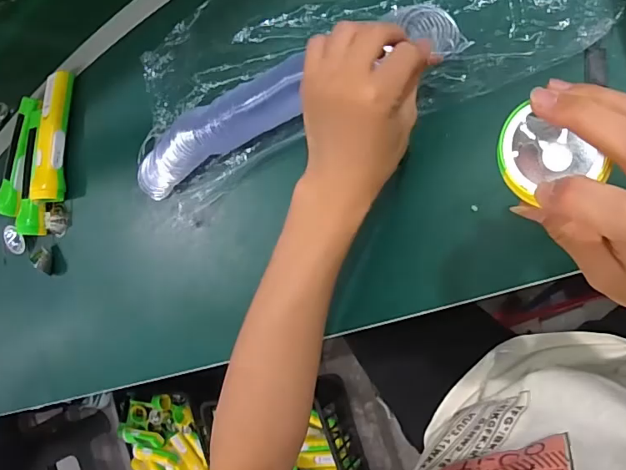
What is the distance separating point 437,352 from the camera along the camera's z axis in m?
0.55

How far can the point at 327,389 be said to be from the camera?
125.1 centimetres

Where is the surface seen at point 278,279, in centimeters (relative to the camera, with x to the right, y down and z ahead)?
(-2.5, 3.0, 35.8)

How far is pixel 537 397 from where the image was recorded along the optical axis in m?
0.38

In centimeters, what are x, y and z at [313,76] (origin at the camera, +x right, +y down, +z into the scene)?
(-0.4, -10.2, 32.6)

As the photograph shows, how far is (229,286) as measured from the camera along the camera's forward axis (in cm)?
50.2

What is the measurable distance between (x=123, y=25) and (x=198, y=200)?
10.48 inches

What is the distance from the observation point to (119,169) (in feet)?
1.90

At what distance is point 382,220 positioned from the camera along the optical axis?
42.0 cm

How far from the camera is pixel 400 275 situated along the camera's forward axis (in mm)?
408

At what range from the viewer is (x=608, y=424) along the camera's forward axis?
0.964 ft

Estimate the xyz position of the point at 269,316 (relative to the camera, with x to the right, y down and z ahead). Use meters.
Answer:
(-0.032, 0.055, 0.358)

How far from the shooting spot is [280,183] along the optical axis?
46.6 cm
